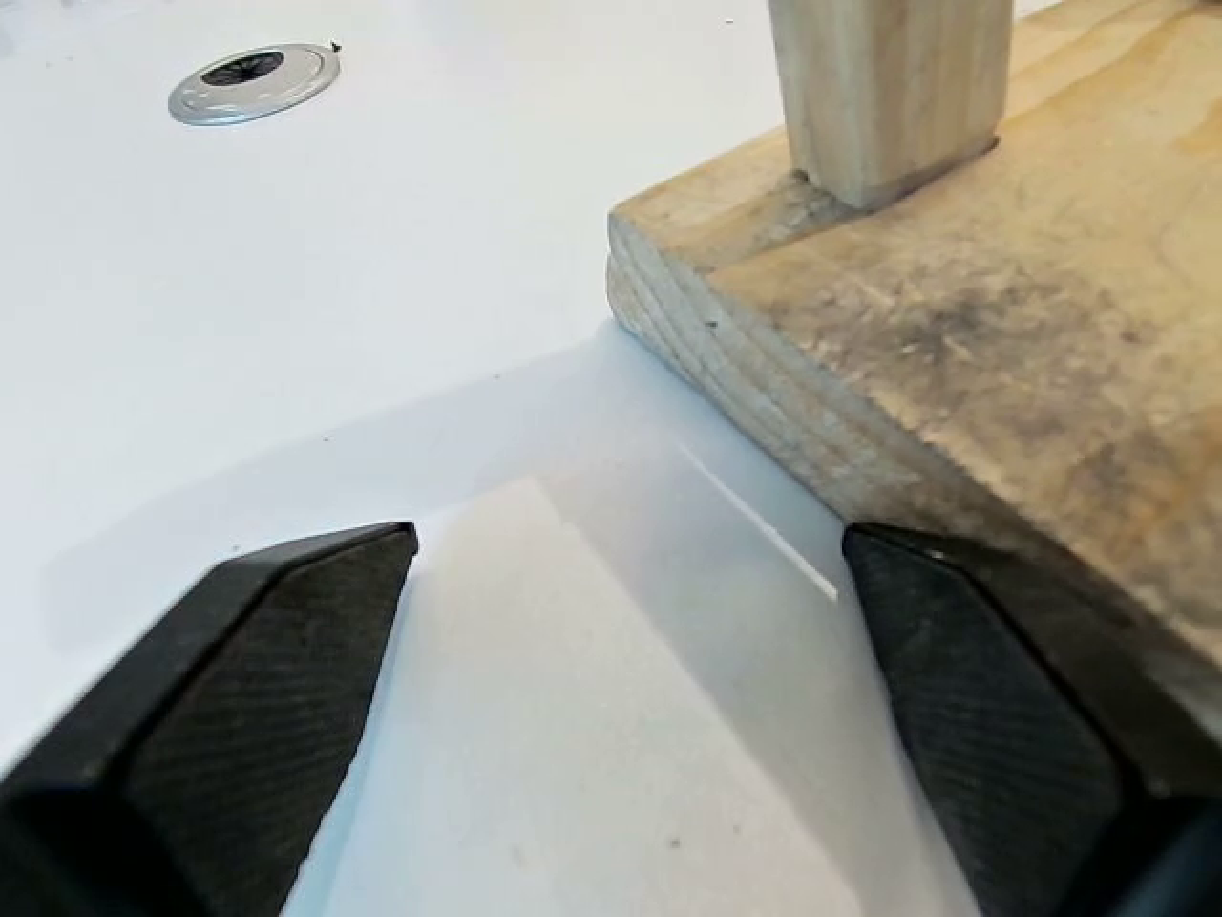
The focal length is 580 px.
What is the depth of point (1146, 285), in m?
0.085
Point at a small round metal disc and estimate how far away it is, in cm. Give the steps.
Location: (254, 83)
Endpoints: (171, 112), (339, 56)
Size in pixels = √((339 - 171)² + (112 - 56)²) = 177 px
True size ≈ 6.3 cm
Distance = focal length · true size / size in pixels = 580 · 6.3 / 177 = 20.6 cm
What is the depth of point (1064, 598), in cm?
6.6
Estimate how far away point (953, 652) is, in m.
0.065
